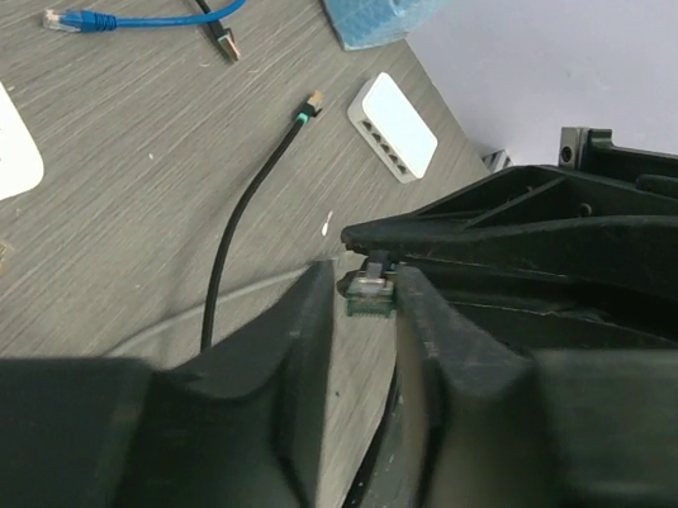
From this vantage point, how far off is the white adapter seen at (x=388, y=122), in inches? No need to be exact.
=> Roughly 22 inches.
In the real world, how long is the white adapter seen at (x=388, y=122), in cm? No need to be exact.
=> Roughly 11 centimeters.
